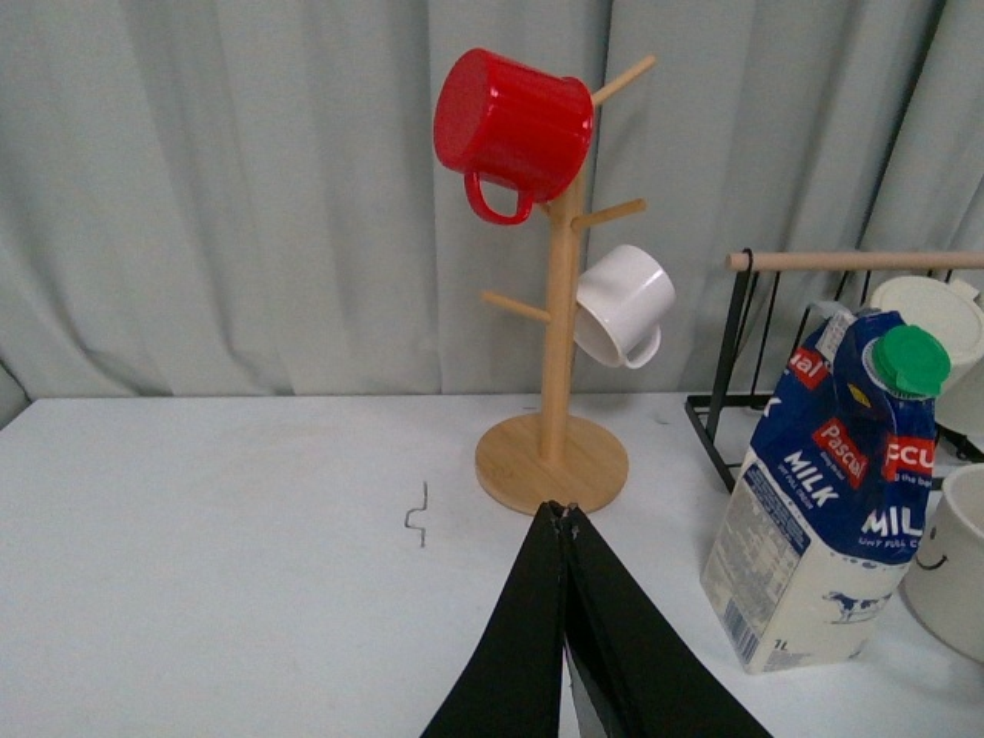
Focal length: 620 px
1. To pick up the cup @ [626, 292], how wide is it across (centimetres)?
6.3
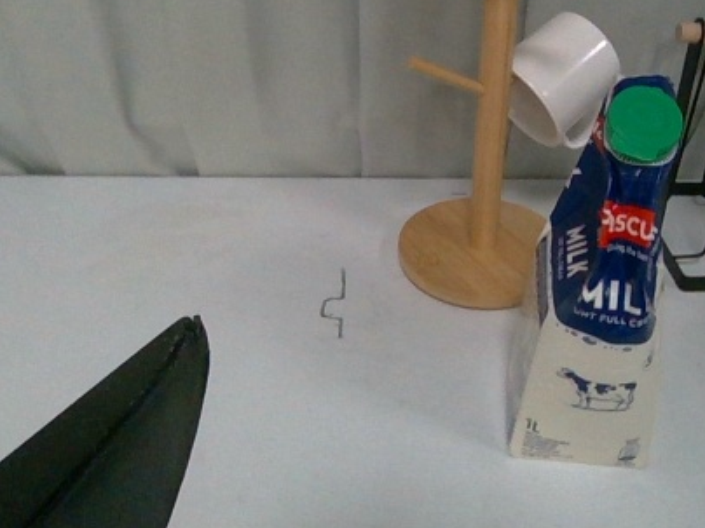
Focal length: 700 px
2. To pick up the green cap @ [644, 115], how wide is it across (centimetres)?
2.9
